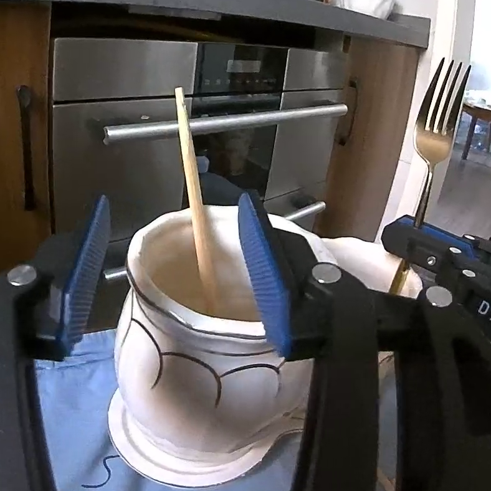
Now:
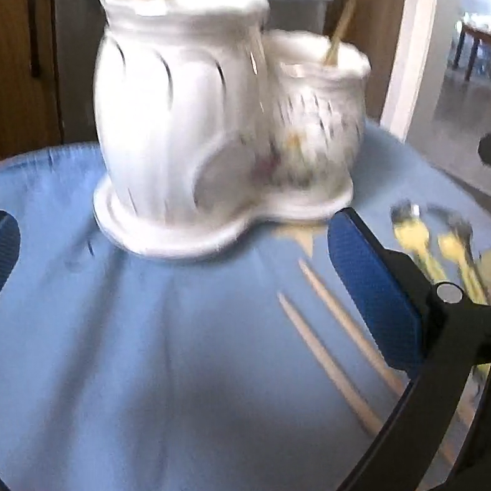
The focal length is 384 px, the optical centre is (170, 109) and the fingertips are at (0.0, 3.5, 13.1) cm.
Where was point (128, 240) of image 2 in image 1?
[148, 467]
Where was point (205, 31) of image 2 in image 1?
[267, 348]
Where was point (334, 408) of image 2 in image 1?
out of view
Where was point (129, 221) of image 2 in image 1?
[150, 448]
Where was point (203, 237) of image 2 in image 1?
[229, 463]
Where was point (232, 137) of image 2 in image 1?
[280, 416]
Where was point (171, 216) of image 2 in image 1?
[198, 457]
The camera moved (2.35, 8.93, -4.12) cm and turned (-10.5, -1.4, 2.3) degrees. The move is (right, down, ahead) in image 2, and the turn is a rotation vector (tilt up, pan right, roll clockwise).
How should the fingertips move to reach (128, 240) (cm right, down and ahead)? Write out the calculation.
Match in image 1: (148, 467)
Lens distortion: too large to triangulate
Estimated depth ~ 20.8 cm
Right of the camera ~ -2.4 cm
Down from the camera ~ 7.4 cm
From the fingertips = (right, down, depth) - fingertips = (-2.4, 7.4, 20.8) - (0.0, 3.5, 13.1) = (-2.4, 3.9, 7.7) cm
Between the fingers? no
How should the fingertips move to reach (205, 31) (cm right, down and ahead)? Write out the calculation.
Match in image 1: (267, 348)
Lens distortion: too large to triangulate
Estimated depth ~ 16.0 cm
Right of the camera = (x - centre x) * depth / focal length = (205 - 170) * 16.0 / 384 = 1.5 cm
Down from the camera = (y - centre y) * depth / focal length = (31 - 109) * 16.0 / 384 = -3.2 cm
From the fingertips = (right, down, depth) - fingertips = (1.5, -3.2, 16.0) - (0.0, 3.5, 13.1) = (1.5, -6.7, 2.9) cm
Between the fingers? no
